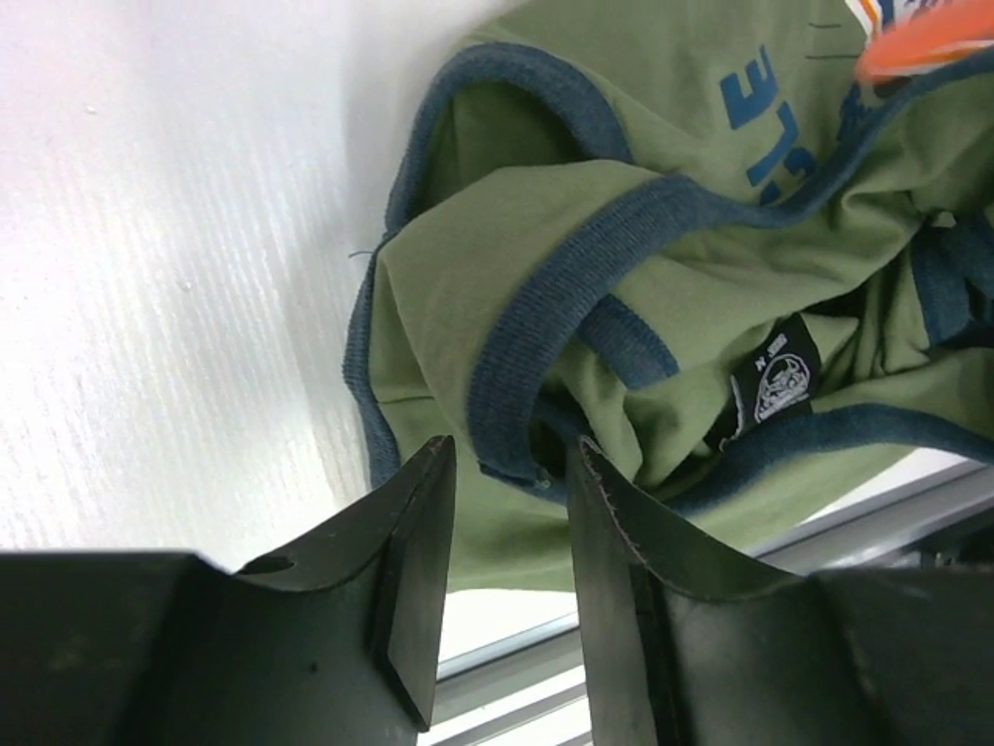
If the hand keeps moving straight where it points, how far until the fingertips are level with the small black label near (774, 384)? About 1.6 in
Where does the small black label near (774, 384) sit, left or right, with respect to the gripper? Right
